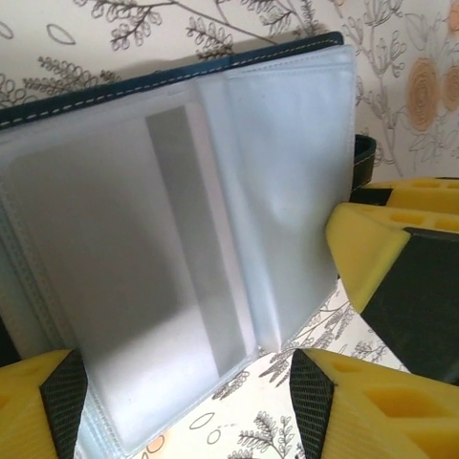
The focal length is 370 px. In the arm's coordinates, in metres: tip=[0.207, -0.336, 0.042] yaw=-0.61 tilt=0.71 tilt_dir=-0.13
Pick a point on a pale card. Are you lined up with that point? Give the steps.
Pale card: at (110, 306)
Where the gripper would land if lowered straight down: (153, 344)
Gap right in the picture ≈ -0.013 m
Gap up in the picture ≈ 0.015 m
Picture right, in the arm's axes = (cos(yaw), sin(yaw)) = (cos(-0.61), sin(-0.61)) = (0.820, -0.573)
Picture up, in the arm's axes = (-sin(yaw), cos(yaw)) = (0.573, 0.820)
Move = gap right × picture right + gap up × picture up = -0.013 × (0.820, -0.573) + 0.015 × (0.573, 0.820) = (-0.002, 0.020) m
New position = tip + move = (0.207, -0.336) + (-0.002, 0.020) = (0.205, -0.316) m
Distance to move = √((-0.002)² + 0.020²) = 0.02010 m
Lined up (within 0.02 m)? 0.02010 ≥ 0.02, so no
